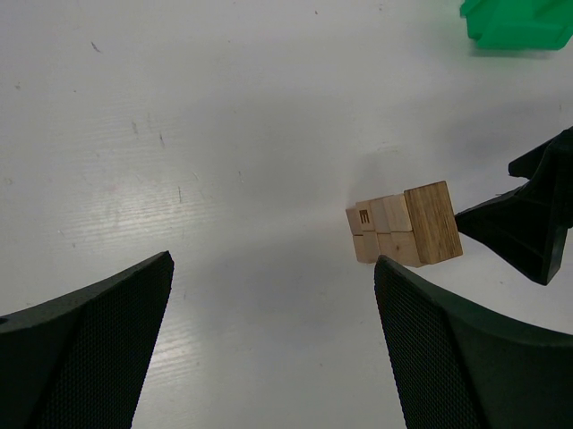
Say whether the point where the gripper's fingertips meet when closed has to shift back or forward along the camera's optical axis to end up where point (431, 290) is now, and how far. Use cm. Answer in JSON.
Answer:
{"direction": "back", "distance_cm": 4.8}

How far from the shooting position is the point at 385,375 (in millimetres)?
393

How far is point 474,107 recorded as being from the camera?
0.433m

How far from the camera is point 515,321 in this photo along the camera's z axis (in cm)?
7.9

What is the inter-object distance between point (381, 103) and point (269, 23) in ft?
0.507

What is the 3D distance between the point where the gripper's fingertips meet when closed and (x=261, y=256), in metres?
0.222

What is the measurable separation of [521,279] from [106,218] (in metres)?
0.488

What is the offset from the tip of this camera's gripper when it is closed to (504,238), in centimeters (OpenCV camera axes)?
(16.0, -0.3, 9.5)

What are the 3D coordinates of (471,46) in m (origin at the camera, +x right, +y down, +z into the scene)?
(0.234, -0.215, 0.436)

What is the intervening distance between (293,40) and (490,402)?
0.397m

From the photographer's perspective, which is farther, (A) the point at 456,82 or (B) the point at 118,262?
(A) the point at 456,82

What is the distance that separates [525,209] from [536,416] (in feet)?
0.661

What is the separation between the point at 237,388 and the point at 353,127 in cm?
30.8

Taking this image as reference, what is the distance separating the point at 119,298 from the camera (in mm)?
103

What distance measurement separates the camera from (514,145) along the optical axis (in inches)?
17.44

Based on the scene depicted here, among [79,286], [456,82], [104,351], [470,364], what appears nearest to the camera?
[470,364]

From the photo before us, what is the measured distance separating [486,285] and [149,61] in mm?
461

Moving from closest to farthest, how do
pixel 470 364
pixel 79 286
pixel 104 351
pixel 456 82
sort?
1. pixel 470 364
2. pixel 104 351
3. pixel 79 286
4. pixel 456 82

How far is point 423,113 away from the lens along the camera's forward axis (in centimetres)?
41.8

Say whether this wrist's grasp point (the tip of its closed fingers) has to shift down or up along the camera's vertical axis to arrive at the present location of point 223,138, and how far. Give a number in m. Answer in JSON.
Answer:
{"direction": "up", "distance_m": 0.099}

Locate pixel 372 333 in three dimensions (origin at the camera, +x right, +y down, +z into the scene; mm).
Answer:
(97, 131, 392)

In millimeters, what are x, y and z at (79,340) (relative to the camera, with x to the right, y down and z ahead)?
(-49, 30, 83)

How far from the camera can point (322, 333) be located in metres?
0.380

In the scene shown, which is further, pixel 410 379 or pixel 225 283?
pixel 225 283

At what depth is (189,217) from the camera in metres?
0.356

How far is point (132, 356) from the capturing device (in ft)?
0.368

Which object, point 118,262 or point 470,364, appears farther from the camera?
point 118,262
